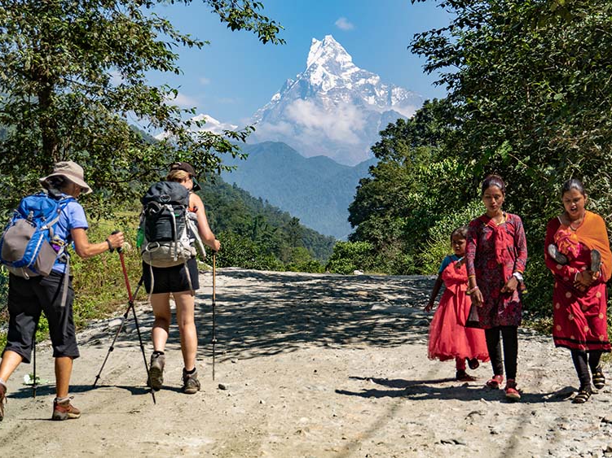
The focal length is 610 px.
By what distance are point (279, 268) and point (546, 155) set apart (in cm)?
4960

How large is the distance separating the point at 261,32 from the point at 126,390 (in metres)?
8.24

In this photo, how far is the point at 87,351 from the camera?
8.83 m

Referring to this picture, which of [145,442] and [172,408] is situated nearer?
[145,442]

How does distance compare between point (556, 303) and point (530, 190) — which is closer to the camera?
point (556, 303)

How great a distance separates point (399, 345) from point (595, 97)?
429 cm

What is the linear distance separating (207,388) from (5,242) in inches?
99.8

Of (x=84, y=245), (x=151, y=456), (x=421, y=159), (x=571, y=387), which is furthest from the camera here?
(x=421, y=159)

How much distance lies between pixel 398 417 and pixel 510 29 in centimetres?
645

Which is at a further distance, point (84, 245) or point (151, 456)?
point (84, 245)

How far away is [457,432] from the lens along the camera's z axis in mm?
4920

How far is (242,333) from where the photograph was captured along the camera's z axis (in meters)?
9.87

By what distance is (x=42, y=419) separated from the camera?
5.25 m

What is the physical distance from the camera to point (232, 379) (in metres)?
6.84

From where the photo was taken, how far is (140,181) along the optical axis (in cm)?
1246

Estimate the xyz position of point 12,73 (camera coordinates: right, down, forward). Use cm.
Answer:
(-521, -277, 1086)

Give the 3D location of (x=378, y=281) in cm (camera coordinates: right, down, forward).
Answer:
(236, 169, 1969)

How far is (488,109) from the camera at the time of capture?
32.5 ft

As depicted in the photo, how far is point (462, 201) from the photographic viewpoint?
11841mm

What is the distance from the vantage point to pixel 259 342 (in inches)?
361

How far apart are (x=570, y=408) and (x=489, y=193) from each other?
2.09m

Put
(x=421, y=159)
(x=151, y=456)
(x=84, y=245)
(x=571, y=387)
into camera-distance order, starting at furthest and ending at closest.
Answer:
(x=421, y=159) → (x=571, y=387) → (x=84, y=245) → (x=151, y=456)

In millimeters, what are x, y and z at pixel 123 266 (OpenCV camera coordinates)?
(-1860, 382, 6214)
